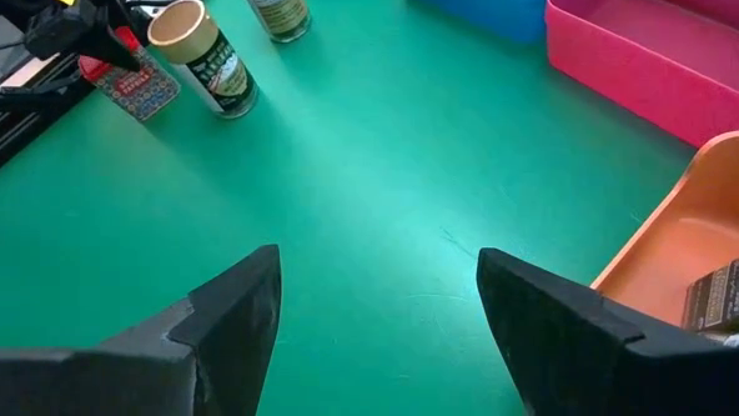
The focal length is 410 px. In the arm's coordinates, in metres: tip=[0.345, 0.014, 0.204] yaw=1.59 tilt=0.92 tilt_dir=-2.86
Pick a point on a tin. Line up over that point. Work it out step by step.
Tin: at (134, 85)
Where the gripper would land: (455, 361)
Offset right in the picture ≈ -0.311 m
Offset up in the picture ≈ 0.292 m
Picture right, in the arm's axes = (cos(yaw), sin(yaw)) = (cos(1.59), sin(1.59)) = (-0.019, 1.000)
Picture up, in the arm's axes = (-sin(yaw), cos(yaw)) = (-1.000, -0.019)
Move = offset right × picture right + offset up × picture up = -0.311 × (-0.019, 1.000) + 0.292 × (-1.000, -0.019) = (-0.286, -0.317) m
New position = tip + move = (0.345, 0.014) + (-0.286, -0.317) = (0.059, -0.303) m
Length of the move = √((-0.286)² + (-0.317)²) = 0.427 m
Lined up to begin with (within 0.02 m)? 0.427 ≥ 0.02, so no
